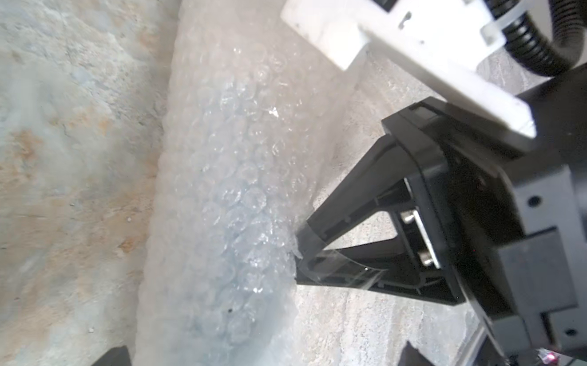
* **depth of the surface at (301,5):** 9.6 centimeters
* **depth of the surface at (117,67):** 14.2 centimeters
* **depth of the surface at (25,176):** 12.0 centimeters
* **depth of the surface at (52,69):** 12.7 centimeters
* **depth of the surface at (131,21):** 14.6 centimeters
* **depth of the surface at (204,228):** 11.8 centimeters
